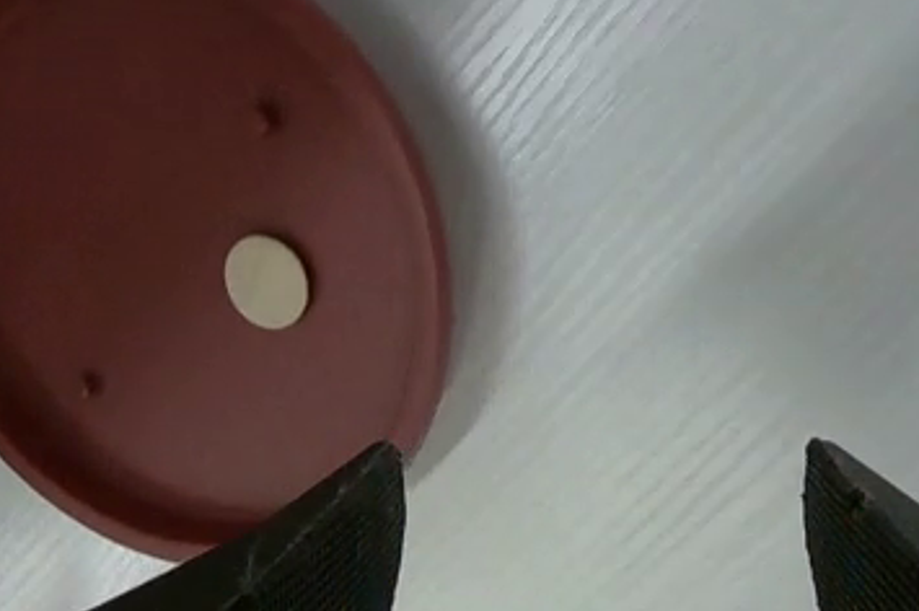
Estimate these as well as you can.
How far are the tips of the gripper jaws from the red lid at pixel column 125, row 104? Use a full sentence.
Right now, the red lid at pixel column 125, row 104 is 14.9 centimeters from the gripper tips.
